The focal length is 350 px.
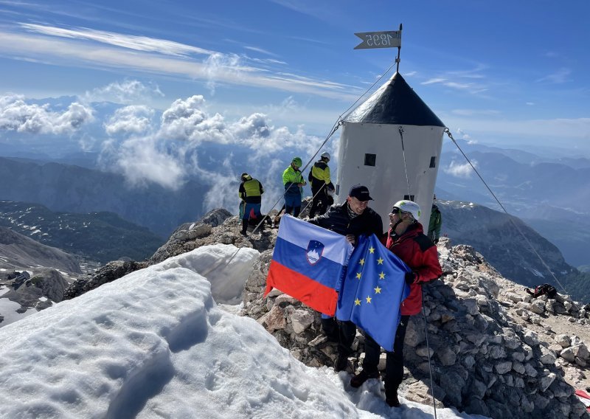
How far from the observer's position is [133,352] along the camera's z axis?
3.96m

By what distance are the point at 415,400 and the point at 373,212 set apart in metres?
3.52

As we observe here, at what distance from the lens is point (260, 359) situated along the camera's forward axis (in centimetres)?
529

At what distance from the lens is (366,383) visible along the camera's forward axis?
641 cm

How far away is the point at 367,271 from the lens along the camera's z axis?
6578 millimetres

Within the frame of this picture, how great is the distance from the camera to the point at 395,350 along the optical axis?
6105 millimetres

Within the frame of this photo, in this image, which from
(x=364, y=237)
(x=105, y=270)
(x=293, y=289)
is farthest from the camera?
(x=105, y=270)

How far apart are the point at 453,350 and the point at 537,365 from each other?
2.37 metres

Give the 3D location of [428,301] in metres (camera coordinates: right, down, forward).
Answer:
(3.31, 2.27, 8.77)

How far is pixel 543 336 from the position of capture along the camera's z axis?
38.5ft

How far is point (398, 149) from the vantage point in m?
10.5

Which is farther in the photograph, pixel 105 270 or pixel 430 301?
pixel 105 270

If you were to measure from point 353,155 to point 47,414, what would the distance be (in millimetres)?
9470

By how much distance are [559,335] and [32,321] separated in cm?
1434

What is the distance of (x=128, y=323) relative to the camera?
4.33 meters

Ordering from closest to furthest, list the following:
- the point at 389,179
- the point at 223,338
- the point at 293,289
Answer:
the point at 223,338 < the point at 293,289 < the point at 389,179

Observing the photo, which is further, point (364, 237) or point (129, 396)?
point (364, 237)

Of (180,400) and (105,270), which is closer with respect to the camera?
(180,400)

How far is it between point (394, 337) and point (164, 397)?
12.4 ft

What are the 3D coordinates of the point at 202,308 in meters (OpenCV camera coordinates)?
(-1.38, 1.48, 5.28)

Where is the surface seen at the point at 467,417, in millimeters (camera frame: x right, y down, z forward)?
(3090, 3739, 6363)

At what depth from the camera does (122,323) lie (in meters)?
4.30

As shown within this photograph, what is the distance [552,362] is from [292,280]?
652 cm
